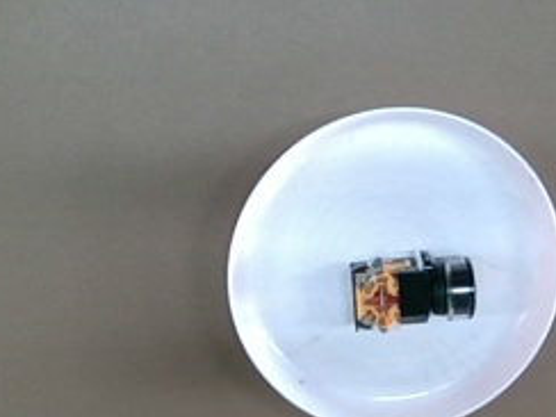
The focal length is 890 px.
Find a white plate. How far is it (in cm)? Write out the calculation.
Pixel: (381, 183)
Edge pixels: (277, 389), (514, 152)
Size in the image = sqrt((514 - 277)^2 + (389 - 152)^2) = 335 px
Actual size: about 18.3 cm
Distance = focal length * actual size / size in the image = 890 * 18.3 / 335 = 48.6 cm
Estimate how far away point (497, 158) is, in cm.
47.3
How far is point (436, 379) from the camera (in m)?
0.520
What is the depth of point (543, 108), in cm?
47.5
